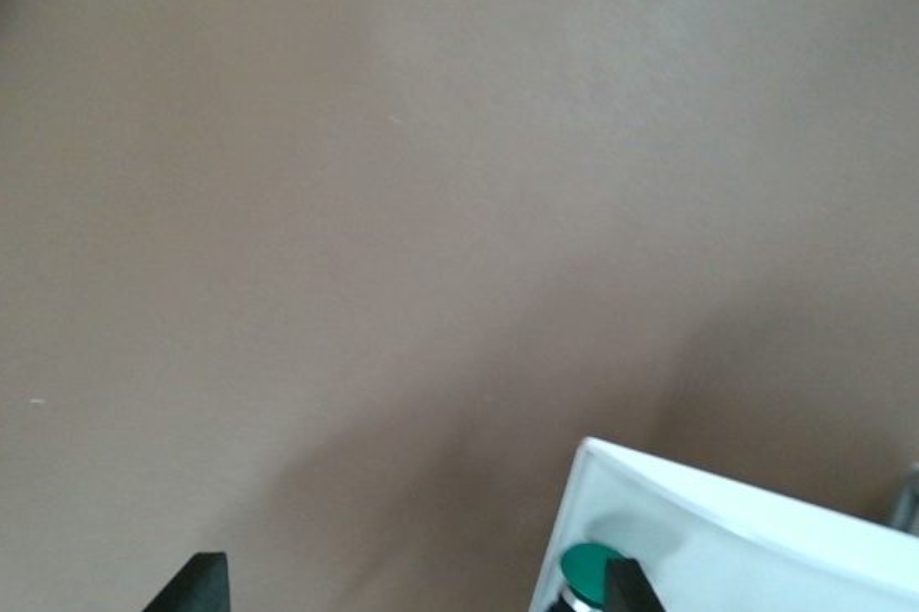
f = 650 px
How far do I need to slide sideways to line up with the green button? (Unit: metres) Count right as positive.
+0.065
